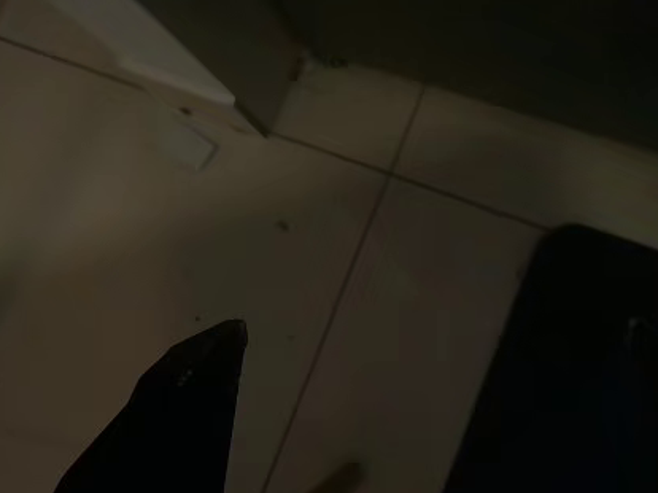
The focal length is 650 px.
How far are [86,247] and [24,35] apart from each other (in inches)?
11.26

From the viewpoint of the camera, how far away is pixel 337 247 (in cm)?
72.4

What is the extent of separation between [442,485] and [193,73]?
47.3 centimetres

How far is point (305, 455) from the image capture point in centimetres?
68.3

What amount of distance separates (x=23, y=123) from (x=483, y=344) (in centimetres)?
64.6

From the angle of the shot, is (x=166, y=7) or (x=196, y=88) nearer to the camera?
(x=166, y=7)

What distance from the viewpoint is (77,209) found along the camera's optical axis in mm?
857

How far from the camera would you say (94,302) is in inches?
33.08

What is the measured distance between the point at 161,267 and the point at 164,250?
0.071 feet

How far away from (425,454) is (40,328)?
1.694 ft

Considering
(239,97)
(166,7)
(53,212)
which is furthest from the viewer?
(53,212)

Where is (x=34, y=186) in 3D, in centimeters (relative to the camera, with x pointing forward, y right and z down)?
(87.3, -37.0, -7.4)

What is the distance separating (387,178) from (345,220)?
2.54 inches

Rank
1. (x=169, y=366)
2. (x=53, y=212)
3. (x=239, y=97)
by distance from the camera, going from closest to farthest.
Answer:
(x=169, y=366) < (x=239, y=97) < (x=53, y=212)

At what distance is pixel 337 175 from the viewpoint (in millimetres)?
739

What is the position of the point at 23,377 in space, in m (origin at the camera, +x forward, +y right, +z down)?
(0.853, -0.382, 0.166)

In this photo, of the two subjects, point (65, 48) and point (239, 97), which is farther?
point (65, 48)

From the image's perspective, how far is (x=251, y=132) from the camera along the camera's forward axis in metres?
0.786

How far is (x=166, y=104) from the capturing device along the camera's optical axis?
0.825 meters

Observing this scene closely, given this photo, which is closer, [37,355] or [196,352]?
[196,352]

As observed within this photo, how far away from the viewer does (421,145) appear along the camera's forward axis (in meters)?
0.710

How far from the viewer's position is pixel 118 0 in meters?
0.496

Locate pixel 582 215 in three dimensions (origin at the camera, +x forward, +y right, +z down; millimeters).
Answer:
(634, 256, -32)
